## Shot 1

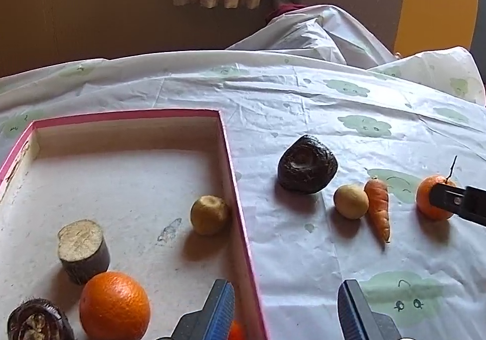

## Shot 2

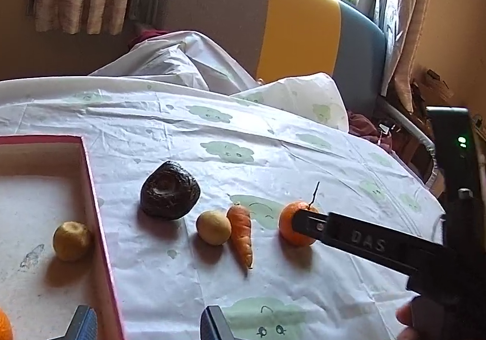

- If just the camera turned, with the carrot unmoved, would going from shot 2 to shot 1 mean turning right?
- No.
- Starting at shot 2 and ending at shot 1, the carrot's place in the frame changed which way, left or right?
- Right.
